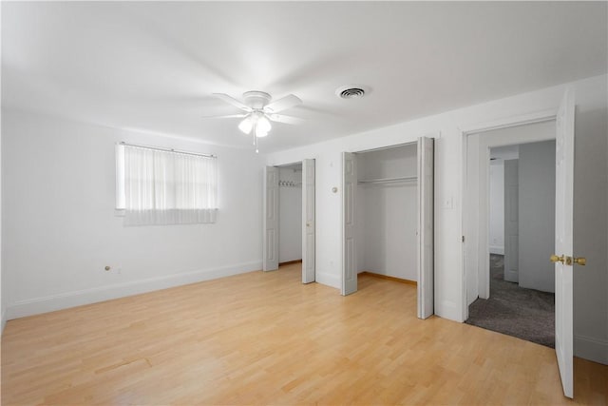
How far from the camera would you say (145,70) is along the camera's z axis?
245cm

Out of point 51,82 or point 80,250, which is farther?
point 80,250

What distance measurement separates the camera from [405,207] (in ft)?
16.8

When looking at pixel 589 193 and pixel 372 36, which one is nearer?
pixel 372 36

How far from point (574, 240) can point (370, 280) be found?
313 cm

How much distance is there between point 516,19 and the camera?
5.78 ft

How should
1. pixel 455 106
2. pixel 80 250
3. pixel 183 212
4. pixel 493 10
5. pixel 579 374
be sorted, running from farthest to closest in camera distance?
pixel 183 212 → pixel 80 250 → pixel 455 106 → pixel 579 374 → pixel 493 10

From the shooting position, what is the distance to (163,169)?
15.7ft

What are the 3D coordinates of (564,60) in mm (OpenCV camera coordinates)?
(2120, -1159, 2262)

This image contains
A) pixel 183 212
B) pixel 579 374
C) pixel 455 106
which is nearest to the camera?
pixel 579 374

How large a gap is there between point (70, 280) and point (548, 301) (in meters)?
6.84

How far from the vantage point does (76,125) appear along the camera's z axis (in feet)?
13.1

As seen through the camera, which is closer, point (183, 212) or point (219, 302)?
point (219, 302)

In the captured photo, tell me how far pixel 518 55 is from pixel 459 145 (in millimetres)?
1317

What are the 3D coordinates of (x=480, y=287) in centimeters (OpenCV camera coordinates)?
(268, 129, 423)

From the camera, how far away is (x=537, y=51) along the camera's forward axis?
2133 mm

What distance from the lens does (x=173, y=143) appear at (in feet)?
16.2

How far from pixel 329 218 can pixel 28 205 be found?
4328 mm

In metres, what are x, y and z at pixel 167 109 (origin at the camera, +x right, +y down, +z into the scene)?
(-1.70, -1.16, 3.48)

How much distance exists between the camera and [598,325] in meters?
2.51

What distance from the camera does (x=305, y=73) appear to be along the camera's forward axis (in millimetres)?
2475

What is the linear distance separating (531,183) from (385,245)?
2.62 meters

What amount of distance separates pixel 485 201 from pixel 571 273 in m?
2.49
